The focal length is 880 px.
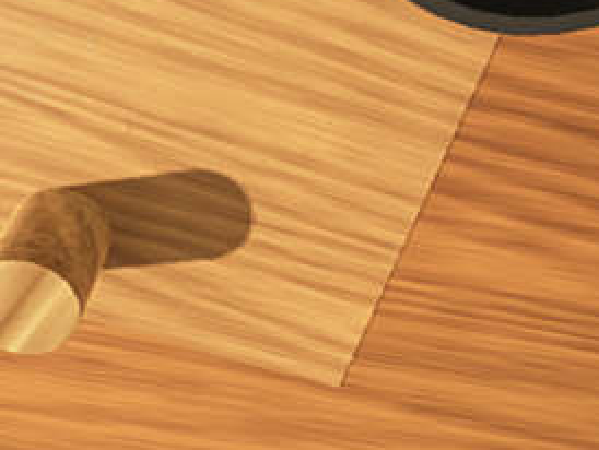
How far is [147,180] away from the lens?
254 mm

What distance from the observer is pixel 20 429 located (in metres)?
0.30

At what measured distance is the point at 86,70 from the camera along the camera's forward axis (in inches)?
9.38

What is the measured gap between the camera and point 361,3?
22.8 cm

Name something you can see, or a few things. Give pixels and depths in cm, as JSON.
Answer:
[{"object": "cylinder", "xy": [40, 271], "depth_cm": 22.3}]

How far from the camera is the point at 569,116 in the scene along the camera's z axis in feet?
0.80

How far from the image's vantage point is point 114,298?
27.5cm

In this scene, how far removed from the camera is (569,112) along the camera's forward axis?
0.797ft

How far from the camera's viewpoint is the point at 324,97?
0.24m
